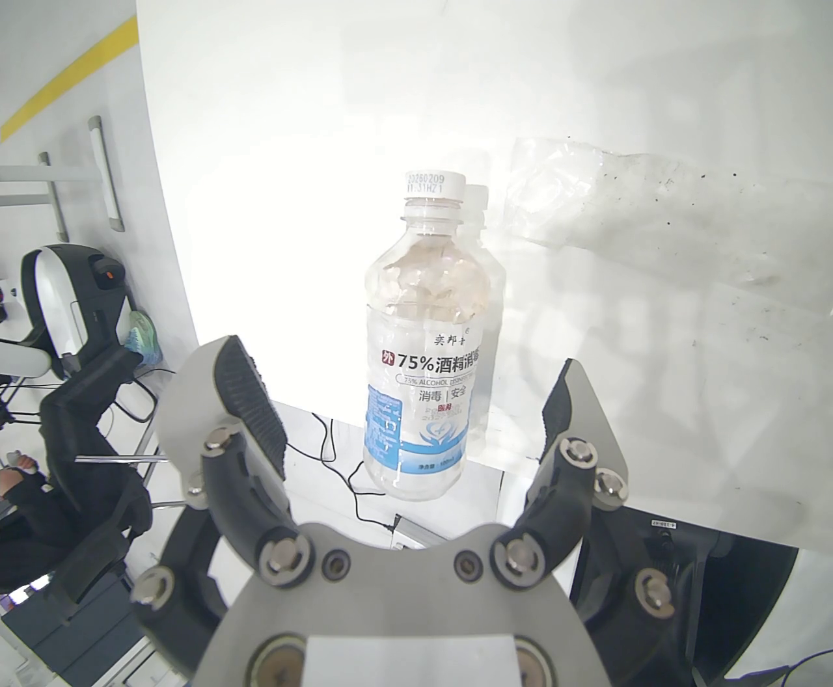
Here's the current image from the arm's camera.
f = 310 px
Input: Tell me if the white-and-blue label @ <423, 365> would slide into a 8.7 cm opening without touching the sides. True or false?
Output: true
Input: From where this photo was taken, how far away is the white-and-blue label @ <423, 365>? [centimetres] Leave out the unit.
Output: 15.2
